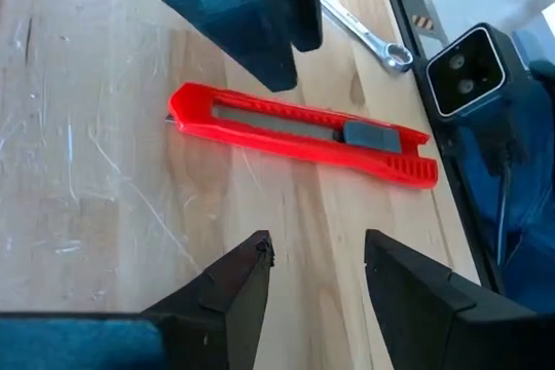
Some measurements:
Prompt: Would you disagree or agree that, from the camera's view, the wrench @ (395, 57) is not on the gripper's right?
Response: disagree

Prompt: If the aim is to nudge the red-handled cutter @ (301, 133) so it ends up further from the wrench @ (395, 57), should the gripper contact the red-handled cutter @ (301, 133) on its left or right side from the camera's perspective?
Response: right

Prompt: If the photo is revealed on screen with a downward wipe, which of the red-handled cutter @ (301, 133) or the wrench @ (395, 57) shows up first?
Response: the wrench

